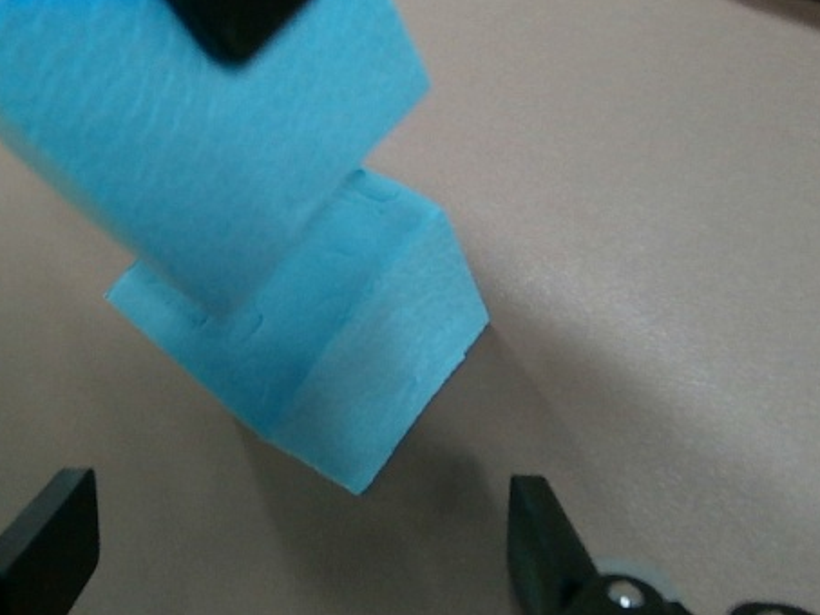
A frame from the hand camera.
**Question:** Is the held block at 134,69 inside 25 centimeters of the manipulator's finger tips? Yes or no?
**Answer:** yes

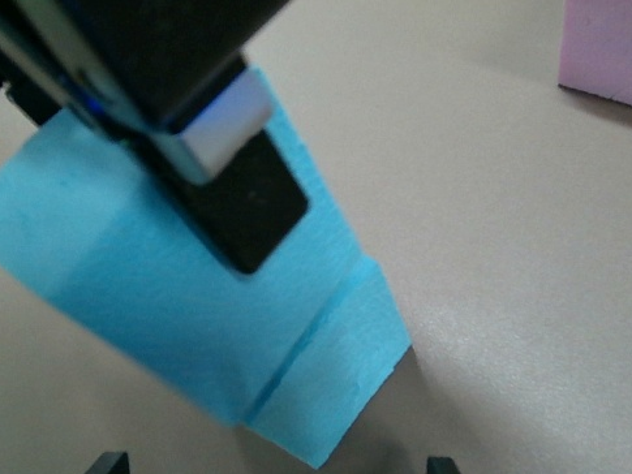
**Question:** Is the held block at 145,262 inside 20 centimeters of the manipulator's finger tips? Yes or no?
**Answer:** yes

